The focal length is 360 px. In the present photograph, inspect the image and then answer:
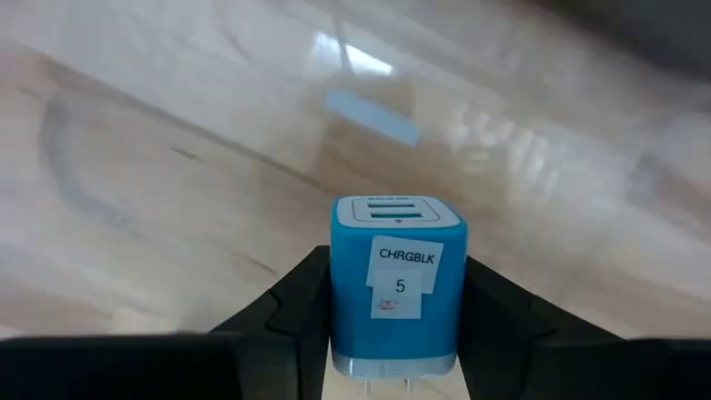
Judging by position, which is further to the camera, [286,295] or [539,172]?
[539,172]

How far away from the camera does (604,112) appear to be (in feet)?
0.442

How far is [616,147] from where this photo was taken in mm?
138

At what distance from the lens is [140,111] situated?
5.64 inches

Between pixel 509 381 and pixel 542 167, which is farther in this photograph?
pixel 542 167

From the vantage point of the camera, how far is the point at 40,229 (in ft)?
0.523

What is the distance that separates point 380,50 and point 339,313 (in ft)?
0.315

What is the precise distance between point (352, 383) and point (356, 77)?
0.457ft

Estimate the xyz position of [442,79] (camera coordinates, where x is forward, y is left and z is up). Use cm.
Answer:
(13.4, -3.2, 4.6)

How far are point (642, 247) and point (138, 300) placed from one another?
0.222m

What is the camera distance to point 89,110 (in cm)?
14.4

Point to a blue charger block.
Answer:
[397, 282]

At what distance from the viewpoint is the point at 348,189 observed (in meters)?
0.147

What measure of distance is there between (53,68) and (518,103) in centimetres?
18.1

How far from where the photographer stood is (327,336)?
85 millimetres

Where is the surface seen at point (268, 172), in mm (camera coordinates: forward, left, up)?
(147, 36, 12)

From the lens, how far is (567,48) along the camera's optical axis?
0.425 ft

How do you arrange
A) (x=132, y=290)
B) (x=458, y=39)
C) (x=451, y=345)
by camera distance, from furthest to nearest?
(x=132, y=290), (x=458, y=39), (x=451, y=345)
